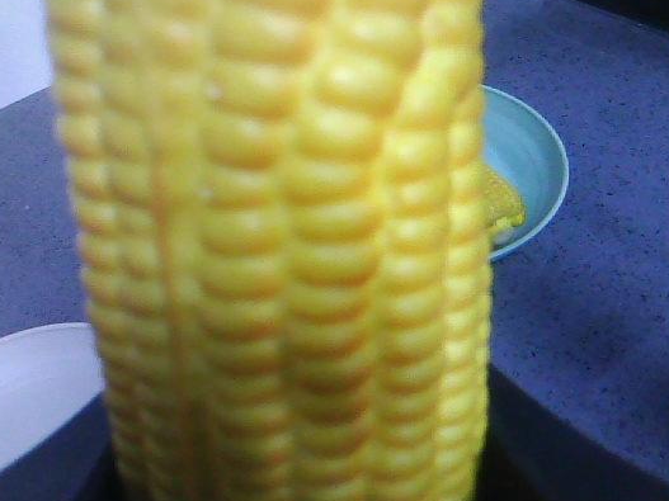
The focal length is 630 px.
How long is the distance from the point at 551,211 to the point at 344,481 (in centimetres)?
38.4

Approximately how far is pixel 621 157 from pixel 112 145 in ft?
1.659

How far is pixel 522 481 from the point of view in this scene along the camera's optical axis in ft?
0.249

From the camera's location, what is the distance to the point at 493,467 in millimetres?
83

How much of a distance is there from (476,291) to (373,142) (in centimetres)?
2.6

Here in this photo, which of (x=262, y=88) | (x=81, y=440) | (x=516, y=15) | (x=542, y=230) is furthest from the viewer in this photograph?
(x=516, y=15)

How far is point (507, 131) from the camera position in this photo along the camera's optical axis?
1.635 ft

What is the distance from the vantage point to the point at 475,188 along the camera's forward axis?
76 mm

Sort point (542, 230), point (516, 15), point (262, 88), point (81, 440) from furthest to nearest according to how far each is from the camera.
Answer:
point (516, 15) > point (542, 230) > point (81, 440) > point (262, 88)

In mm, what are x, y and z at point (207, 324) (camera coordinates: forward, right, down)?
(68, -14, 8)

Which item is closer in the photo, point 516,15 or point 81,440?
point 81,440

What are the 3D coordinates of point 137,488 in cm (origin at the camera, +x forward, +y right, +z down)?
(8.2, -2.5, 3.1)

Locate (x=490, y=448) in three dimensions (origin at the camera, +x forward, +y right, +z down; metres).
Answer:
(0.084, 0.020, 0.025)

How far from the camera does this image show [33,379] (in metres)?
0.388

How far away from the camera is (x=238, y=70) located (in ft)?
0.193

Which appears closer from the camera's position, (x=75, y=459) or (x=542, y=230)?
(x=75, y=459)

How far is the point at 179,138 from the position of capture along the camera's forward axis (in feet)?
0.204

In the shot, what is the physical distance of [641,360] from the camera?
0.394m

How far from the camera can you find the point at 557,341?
1.324 ft

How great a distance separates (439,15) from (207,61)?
0.080 ft

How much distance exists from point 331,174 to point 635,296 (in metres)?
0.410

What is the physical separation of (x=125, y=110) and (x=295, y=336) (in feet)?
0.097

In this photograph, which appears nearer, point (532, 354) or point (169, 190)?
point (169, 190)
